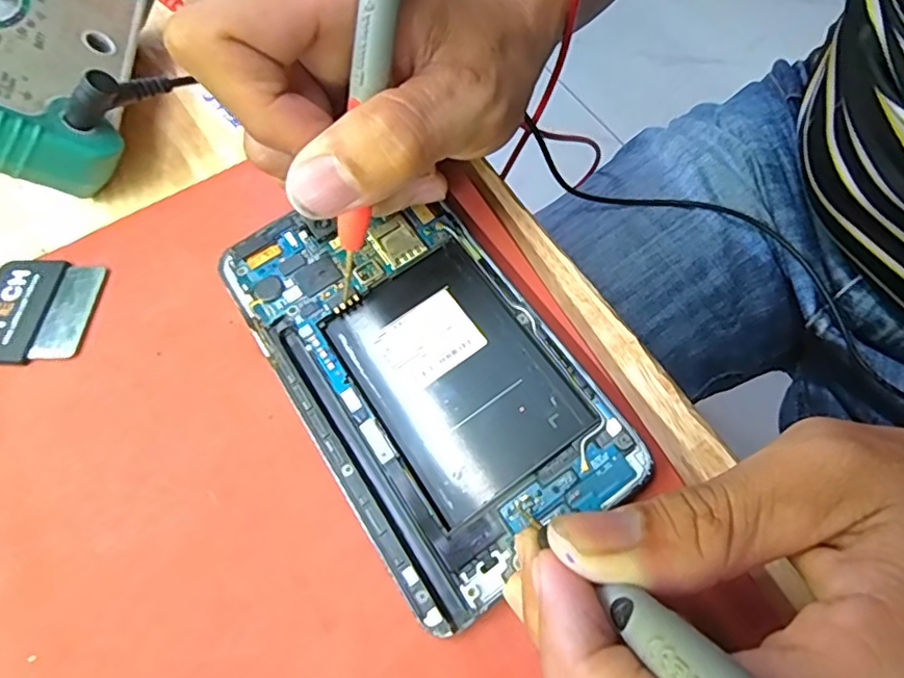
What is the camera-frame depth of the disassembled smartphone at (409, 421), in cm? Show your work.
Opposite edges: (242, 239), (489, 610)
True size parallel to the image plane: about 14.1 cm
Size in the image = sqrt((489 - 242)^2 + (610 - 239)^2) = 446 px
Focal length: about 620 px
Distance = focal length * true size / size in the image = 620 * 14.1 / 446 = 19.6 cm
